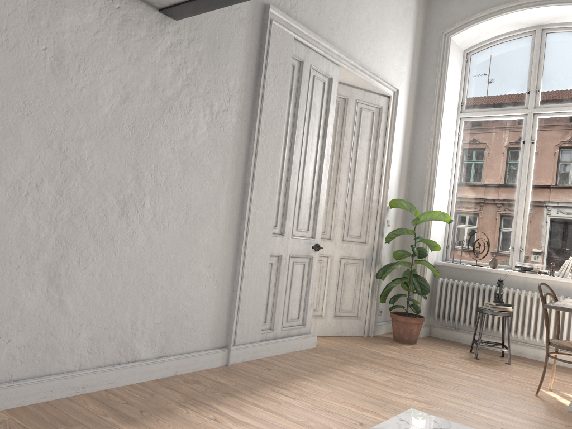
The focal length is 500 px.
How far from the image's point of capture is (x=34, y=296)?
9.02ft

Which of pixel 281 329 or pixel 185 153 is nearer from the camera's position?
pixel 185 153

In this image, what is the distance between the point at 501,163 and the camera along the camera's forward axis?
20.2ft

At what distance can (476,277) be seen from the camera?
5981 millimetres

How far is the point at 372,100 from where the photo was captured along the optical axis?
5700 mm

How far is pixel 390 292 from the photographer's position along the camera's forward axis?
618cm

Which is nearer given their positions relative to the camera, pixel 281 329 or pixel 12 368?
pixel 12 368

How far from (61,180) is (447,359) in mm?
4009

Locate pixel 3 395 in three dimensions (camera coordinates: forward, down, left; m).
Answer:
(2.63, 0.94, 1.50)

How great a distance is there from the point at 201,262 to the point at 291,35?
2132mm

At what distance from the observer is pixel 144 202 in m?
3.27

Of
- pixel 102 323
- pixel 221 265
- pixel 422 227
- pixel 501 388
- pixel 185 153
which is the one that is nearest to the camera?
pixel 102 323

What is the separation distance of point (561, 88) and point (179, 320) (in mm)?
5103

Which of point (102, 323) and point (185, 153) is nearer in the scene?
point (102, 323)

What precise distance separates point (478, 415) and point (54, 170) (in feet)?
10.3

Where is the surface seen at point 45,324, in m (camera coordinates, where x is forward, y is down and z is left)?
(2.81, 0.60, 1.36)

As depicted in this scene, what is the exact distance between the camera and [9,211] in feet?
8.59

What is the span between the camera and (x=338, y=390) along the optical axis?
3.62 m

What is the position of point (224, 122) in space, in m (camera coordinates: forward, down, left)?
(3.78, -0.74, 0.47)

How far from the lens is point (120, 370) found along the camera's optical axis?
10.4ft

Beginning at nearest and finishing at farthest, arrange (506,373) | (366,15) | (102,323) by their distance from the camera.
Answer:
(102,323)
(506,373)
(366,15)

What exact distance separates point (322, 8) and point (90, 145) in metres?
2.73

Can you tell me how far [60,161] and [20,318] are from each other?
0.89m
